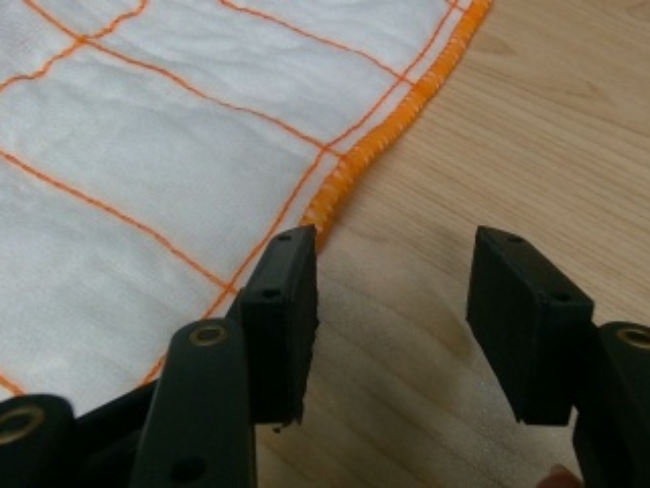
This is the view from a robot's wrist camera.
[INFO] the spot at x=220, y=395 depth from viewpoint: 2 in
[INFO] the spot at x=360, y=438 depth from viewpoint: 4 in
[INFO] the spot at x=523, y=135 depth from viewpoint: 6 in
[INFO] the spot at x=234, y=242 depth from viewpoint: 5 in
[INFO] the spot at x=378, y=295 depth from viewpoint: 4 in
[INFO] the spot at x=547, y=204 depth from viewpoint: 5 in
